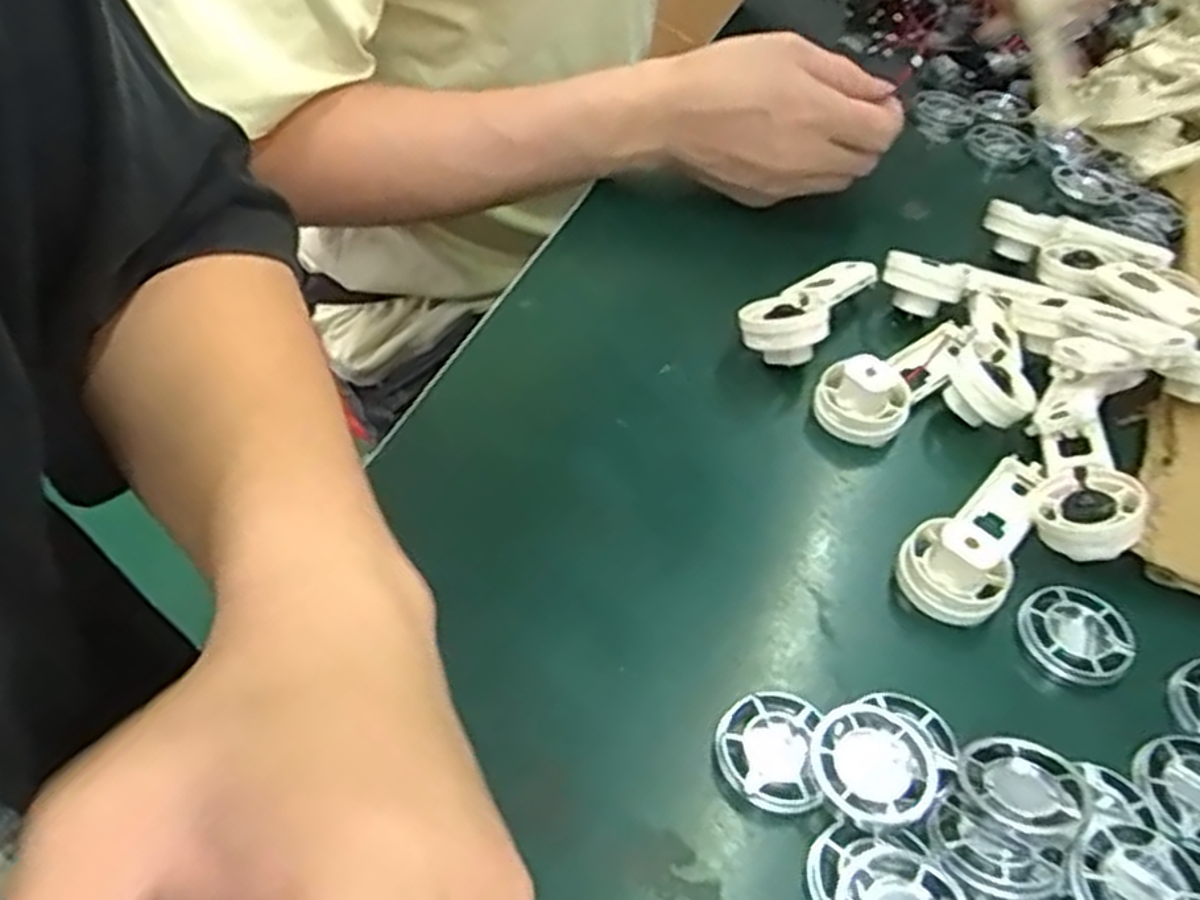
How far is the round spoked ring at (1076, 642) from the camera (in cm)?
35.9
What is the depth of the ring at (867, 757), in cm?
30.8
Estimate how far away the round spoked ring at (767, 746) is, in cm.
31.8
